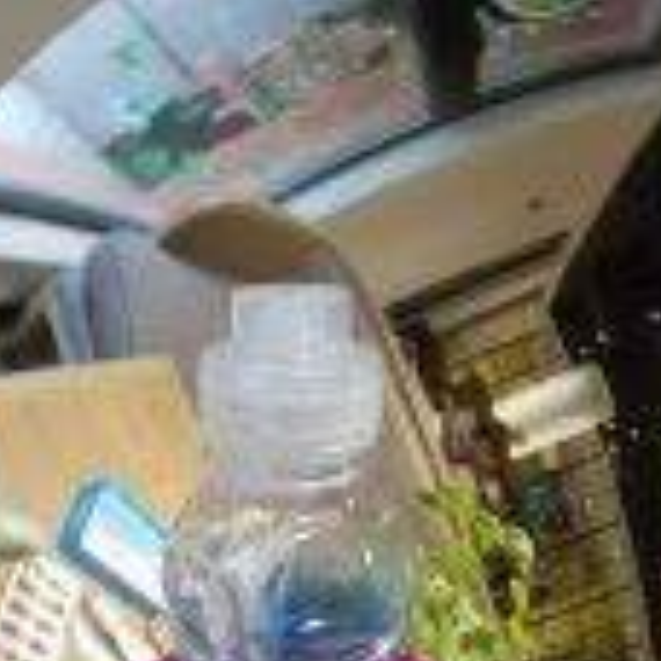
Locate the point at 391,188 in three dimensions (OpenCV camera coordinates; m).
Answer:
(0.217, -0.512, 1.746)

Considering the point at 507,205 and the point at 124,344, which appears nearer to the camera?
the point at 124,344

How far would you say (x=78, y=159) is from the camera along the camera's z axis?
104.0 cm

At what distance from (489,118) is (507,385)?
4.55m

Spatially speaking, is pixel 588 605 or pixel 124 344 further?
pixel 588 605

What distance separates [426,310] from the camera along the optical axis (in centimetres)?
458.7

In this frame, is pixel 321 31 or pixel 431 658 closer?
pixel 431 658

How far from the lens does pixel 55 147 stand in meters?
0.95

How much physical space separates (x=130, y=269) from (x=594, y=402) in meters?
4.79

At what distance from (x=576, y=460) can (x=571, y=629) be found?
2.08 metres

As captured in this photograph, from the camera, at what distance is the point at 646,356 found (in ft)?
13.42

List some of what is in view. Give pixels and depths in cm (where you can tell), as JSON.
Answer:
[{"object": "clear plastic bottle", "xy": [287, 588]}, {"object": "small blue-and-white packet", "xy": [118, 542], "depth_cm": 34.3}]

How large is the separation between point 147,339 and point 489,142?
1335 mm

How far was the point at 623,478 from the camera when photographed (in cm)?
488.7

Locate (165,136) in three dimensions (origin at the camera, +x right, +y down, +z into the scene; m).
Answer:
(-0.387, -0.500, 1.143)

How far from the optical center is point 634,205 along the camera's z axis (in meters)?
2.94

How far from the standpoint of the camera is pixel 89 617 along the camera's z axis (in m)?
0.30

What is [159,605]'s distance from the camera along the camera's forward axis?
0.35 metres
